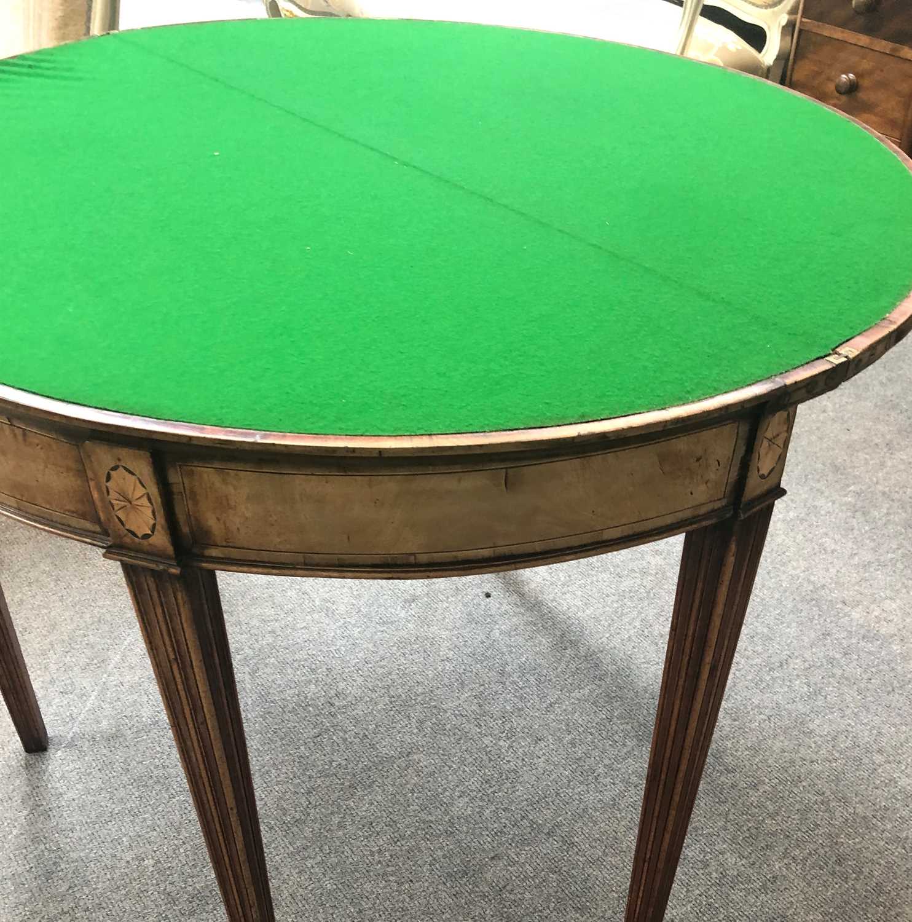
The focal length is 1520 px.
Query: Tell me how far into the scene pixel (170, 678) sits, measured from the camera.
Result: 50.4in.
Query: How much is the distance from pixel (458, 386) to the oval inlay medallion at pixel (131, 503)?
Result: 10.3in.
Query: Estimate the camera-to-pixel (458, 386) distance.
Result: 44.9in.
